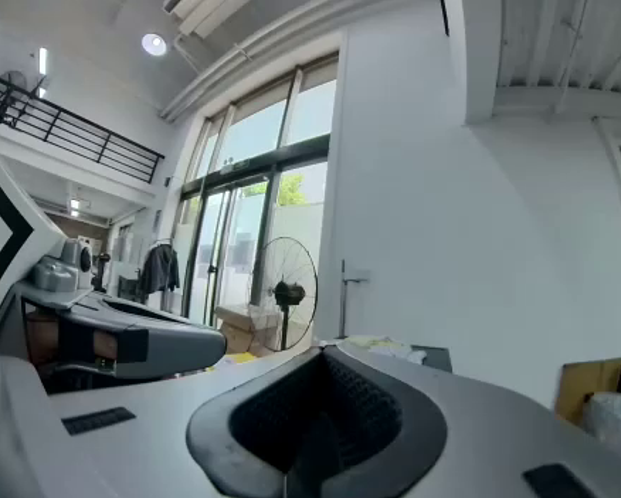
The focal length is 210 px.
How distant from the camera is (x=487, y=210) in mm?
1095

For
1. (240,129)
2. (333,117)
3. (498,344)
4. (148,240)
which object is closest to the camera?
(498,344)

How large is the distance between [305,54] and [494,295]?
3.624 meters

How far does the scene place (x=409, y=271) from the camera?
1.299 m

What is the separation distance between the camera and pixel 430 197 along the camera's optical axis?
129.1 cm

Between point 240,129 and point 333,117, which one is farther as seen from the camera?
point 240,129

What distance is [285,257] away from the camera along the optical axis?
6.956ft

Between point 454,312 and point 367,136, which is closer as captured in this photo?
point 454,312

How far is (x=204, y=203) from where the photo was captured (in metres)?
3.034

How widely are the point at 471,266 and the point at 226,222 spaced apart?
2.647 metres

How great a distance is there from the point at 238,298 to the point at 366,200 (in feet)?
5.759

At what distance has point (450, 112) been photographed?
1276 millimetres

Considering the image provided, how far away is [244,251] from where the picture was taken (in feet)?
8.041

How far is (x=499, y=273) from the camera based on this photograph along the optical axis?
3.325 ft

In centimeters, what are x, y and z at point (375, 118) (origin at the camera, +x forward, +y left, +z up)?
(159.5, -53.3, 111.2)

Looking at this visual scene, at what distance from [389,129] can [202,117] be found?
375.3 cm

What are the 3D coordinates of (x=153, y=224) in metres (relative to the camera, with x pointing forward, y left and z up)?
(3.324, 2.717, 0.388)

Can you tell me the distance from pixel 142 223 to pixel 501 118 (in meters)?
5.339

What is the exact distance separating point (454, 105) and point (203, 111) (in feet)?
13.470

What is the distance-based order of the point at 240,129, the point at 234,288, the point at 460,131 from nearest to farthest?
the point at 460,131 → the point at 234,288 → the point at 240,129

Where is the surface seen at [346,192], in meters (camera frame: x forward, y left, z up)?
(1.614, -0.277, 0.441)

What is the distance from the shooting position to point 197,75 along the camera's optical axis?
283.0cm

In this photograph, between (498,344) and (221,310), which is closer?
(498,344)
